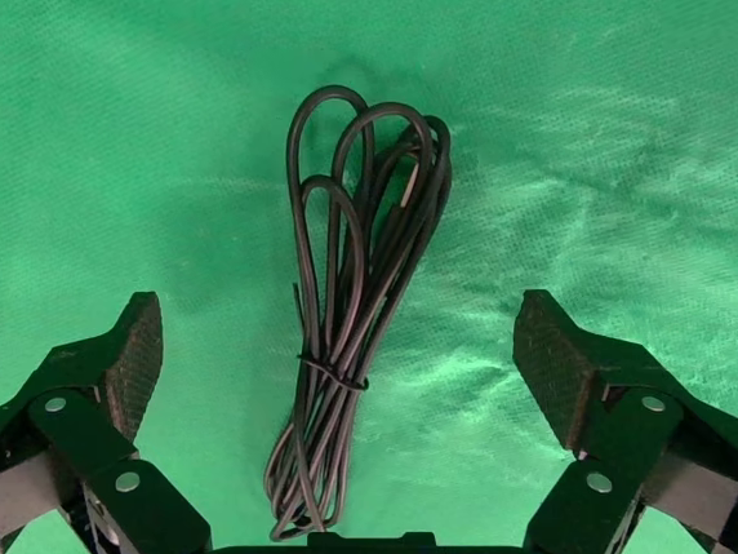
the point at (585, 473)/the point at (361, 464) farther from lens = point at (361, 464)
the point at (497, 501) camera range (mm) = 205
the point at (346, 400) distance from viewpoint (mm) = 175
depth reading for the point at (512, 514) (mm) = 208
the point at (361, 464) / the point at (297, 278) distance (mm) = 72
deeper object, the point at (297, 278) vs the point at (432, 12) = point at (297, 278)
